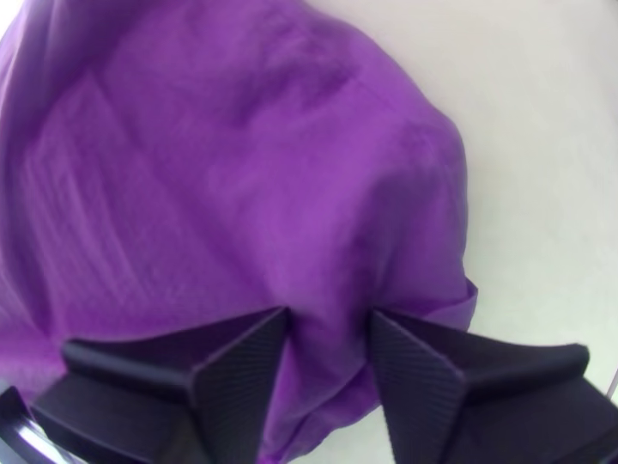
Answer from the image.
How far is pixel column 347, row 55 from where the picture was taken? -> 12 cm.
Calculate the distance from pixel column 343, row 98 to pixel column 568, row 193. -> 14 cm.
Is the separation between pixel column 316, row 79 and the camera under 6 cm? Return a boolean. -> False
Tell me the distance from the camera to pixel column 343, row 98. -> 12 cm.
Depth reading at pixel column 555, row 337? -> 12 cm.
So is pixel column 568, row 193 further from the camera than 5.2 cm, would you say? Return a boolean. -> True
